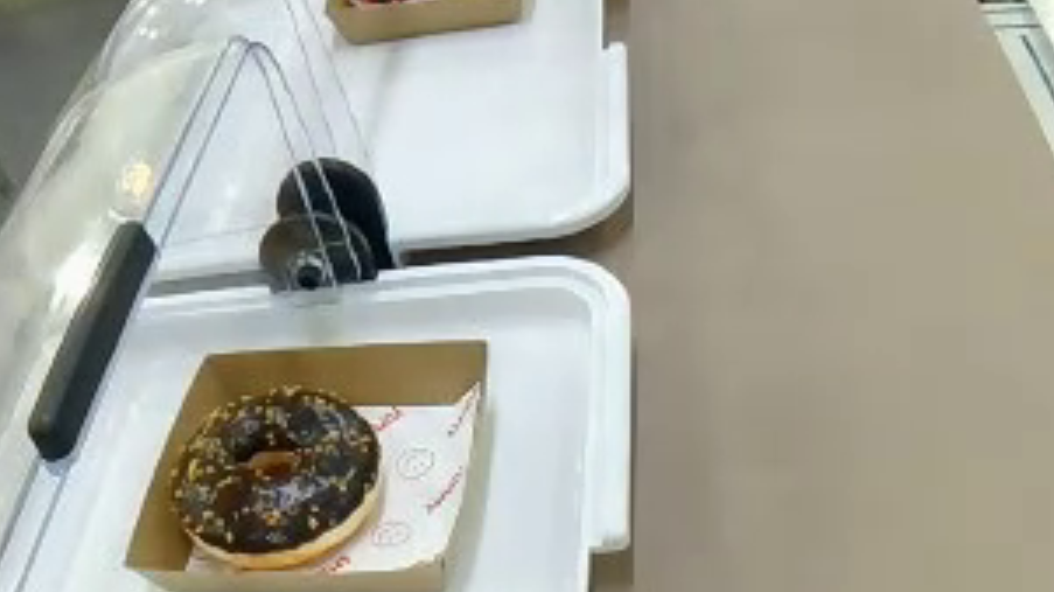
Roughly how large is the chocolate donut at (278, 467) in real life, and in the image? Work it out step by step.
Actual size ≈ 9.1 cm
Edge pixels: (177, 505), (381, 454)
Size in pixels = √((381 - 177)² + (505 - 454)²) = 210 px
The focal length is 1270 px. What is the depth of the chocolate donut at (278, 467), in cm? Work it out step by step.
Depth = focal length × actual size / size in pixels = 1270 × 9.1 / 210 = 55.0 cm
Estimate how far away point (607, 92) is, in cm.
70.7
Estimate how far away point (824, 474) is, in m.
0.52
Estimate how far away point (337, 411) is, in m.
0.57
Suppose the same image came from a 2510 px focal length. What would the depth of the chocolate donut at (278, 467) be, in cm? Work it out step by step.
Depth = focal length × actual size / size in pixels = 2510 × 9.1 / 210 = 108.8 cm
